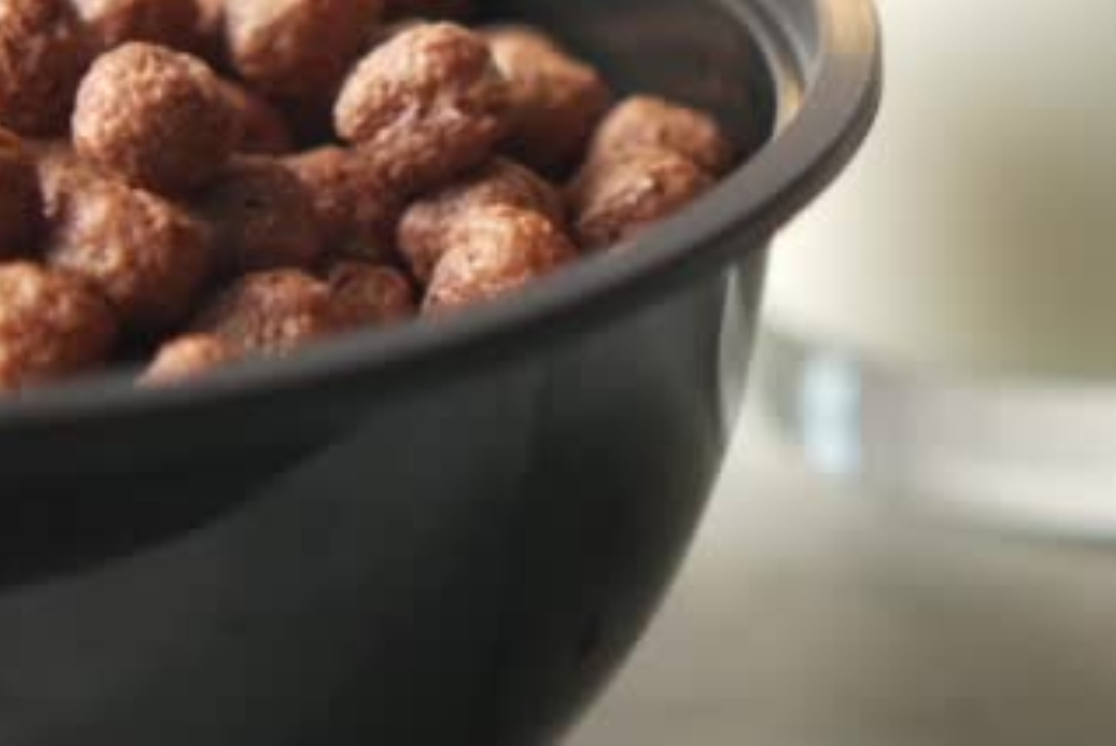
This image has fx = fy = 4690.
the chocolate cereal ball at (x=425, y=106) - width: 1.1 cm
